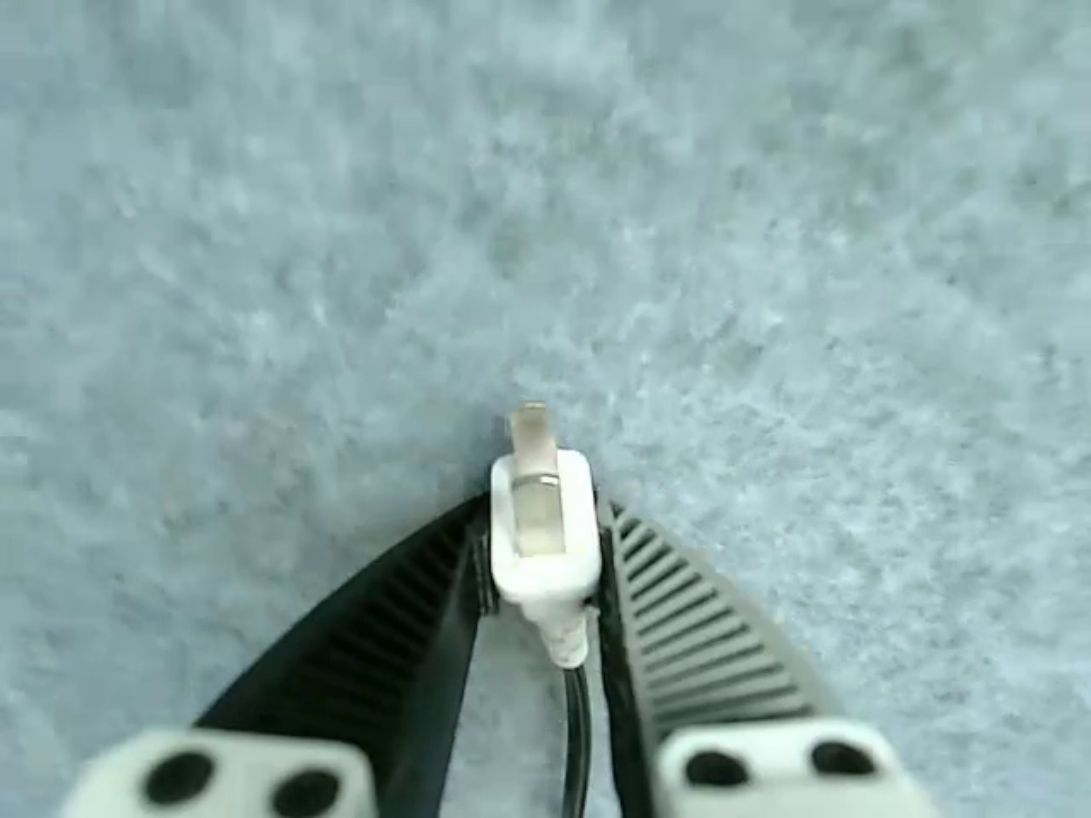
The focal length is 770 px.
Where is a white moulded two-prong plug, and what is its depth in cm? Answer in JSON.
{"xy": [541, 510], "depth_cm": 10.5}
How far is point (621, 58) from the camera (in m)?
0.086
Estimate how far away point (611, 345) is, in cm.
10.8
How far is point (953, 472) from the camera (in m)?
0.120
